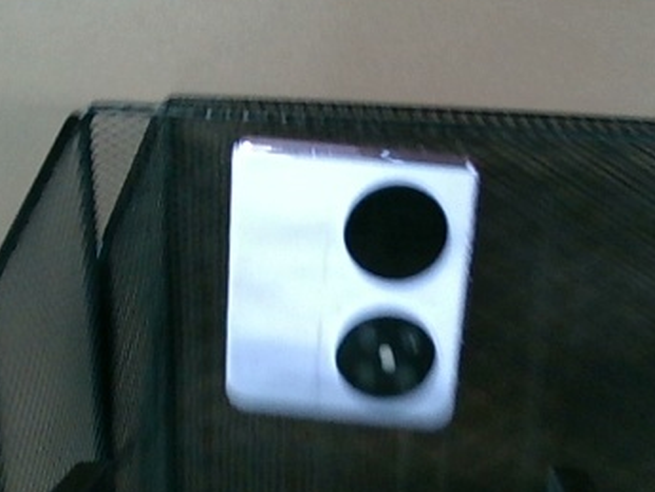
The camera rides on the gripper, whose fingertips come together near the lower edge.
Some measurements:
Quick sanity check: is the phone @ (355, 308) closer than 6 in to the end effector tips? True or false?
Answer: True
